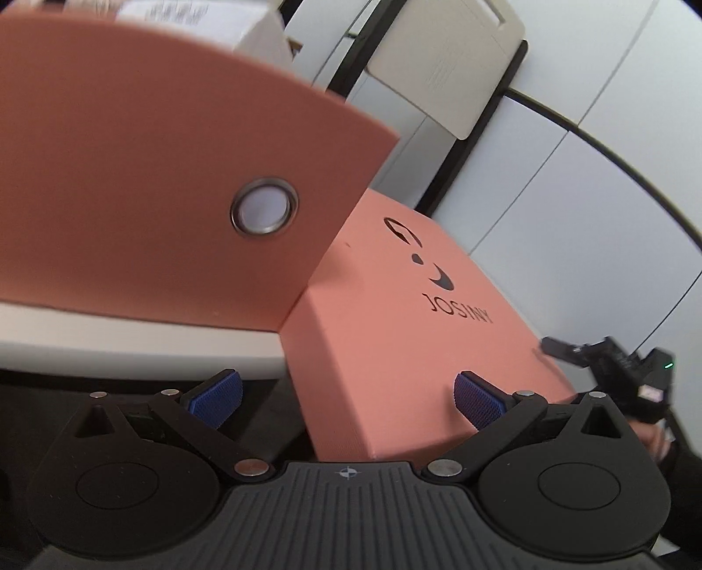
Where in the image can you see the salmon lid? (395, 333)
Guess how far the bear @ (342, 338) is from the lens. no bear in view
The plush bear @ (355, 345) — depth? plush bear not visible
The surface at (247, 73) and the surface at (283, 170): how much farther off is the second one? roughly 0.031m
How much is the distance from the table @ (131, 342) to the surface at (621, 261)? roughly 0.614m
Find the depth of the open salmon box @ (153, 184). roughly 0.086m
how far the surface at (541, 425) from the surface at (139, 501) roughly 0.102m
